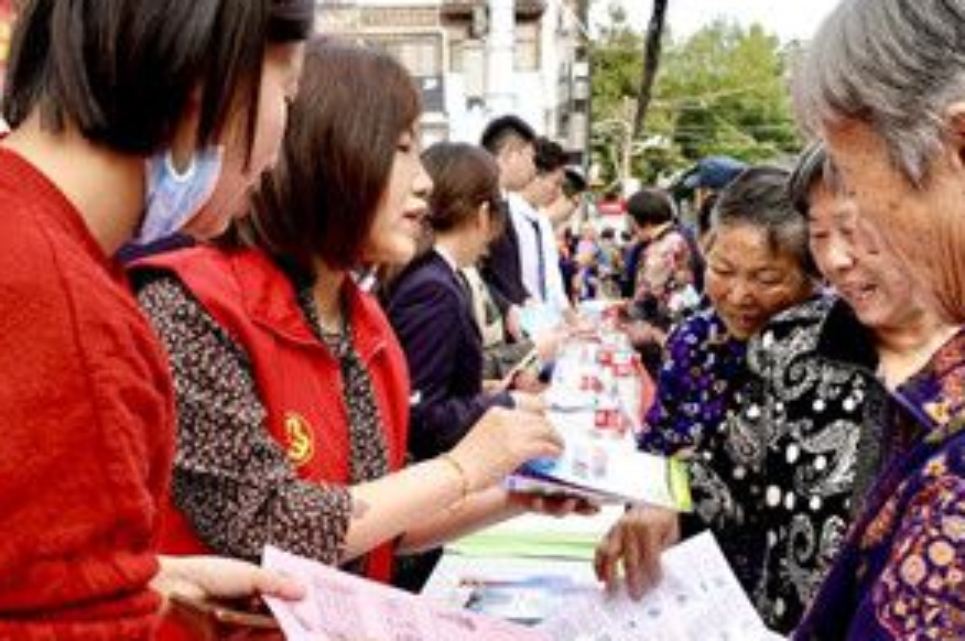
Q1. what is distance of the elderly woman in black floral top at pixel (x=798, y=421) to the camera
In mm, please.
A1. ~2077 mm

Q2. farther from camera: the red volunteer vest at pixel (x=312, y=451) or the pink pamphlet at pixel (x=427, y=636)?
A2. the red volunteer vest

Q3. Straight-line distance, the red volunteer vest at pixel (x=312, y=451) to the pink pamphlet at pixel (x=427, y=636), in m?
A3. ~0.322 m

